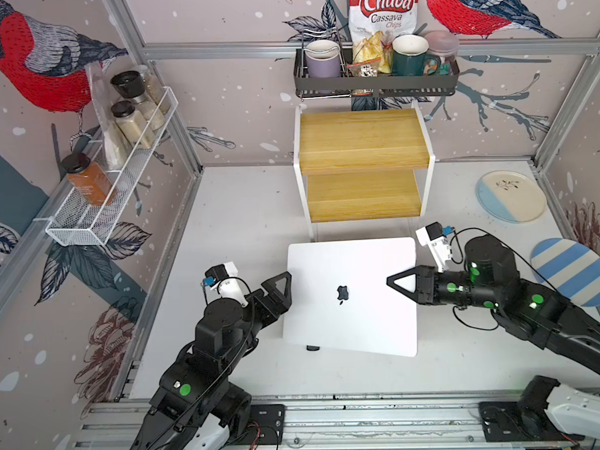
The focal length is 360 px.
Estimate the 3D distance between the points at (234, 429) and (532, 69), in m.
1.147
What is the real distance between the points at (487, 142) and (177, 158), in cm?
104.7
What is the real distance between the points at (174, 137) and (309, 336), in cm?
77.8
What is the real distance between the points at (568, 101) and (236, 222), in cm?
105.8
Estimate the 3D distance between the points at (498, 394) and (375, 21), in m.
0.877
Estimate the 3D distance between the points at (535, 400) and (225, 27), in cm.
107.1
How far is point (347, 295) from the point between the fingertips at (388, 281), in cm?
9.7
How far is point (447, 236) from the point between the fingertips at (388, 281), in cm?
14.1
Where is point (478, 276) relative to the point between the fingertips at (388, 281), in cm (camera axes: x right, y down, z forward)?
12.7, -3.9, -13.0
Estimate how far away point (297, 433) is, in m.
0.738
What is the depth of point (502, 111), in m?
1.169
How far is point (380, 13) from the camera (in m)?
0.810
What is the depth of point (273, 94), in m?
1.096
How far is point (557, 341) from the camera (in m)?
0.504
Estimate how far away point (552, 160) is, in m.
1.223
